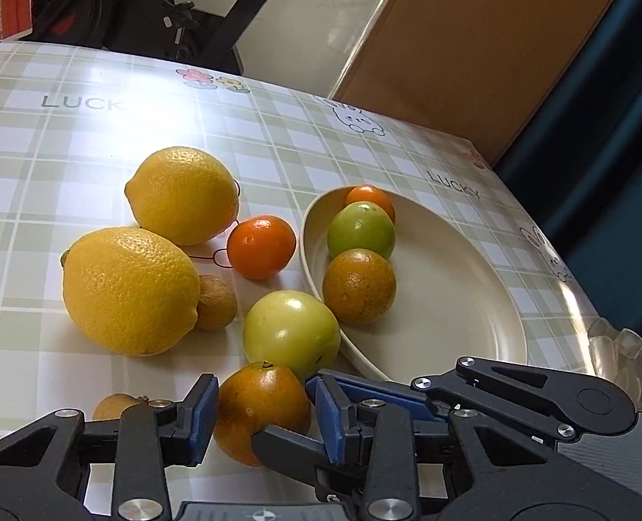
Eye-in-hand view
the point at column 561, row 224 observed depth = 63.7 cm
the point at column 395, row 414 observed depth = 9.9 cm
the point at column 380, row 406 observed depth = 10.9 cm
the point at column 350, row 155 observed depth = 43.2 cm
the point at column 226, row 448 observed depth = 14.3 cm
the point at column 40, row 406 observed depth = 14.5 cm
